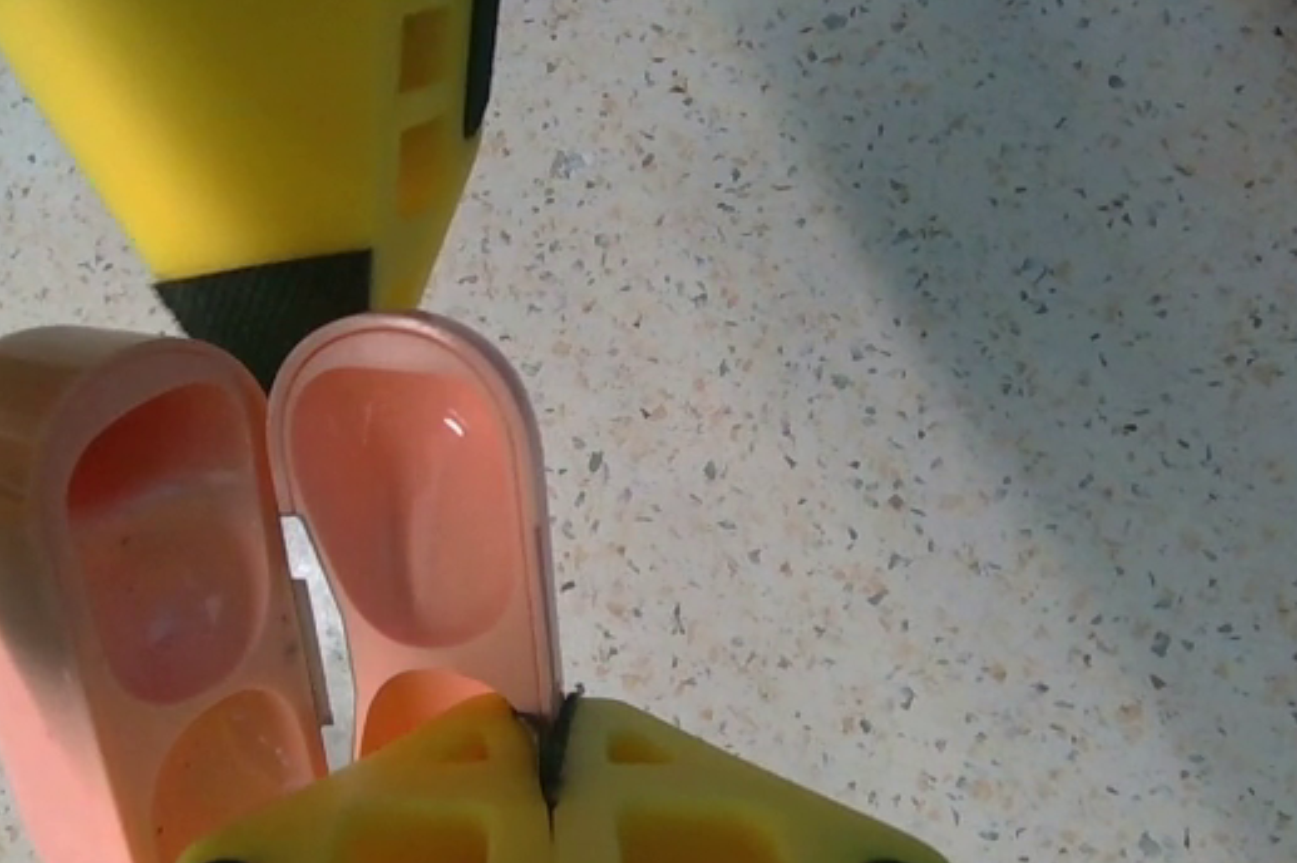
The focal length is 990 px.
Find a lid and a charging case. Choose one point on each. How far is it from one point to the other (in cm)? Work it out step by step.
Lid: pixel (410, 480), depth ≈ 8.4 cm
Charging case: pixel (114, 578), depth ≈ 7.7 cm
Difference across the image ≈ 2.3 cm
Depth difference = 8.4 - 7.7 = 0.7 cm
Total distance = sqrt(difference across the image^2 + depth difference^2) = sqrt(2.3^2 + 0.7^2) = 2.4 cm
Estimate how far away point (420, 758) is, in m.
0.077
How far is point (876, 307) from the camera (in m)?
0.221
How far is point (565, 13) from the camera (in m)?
0.245
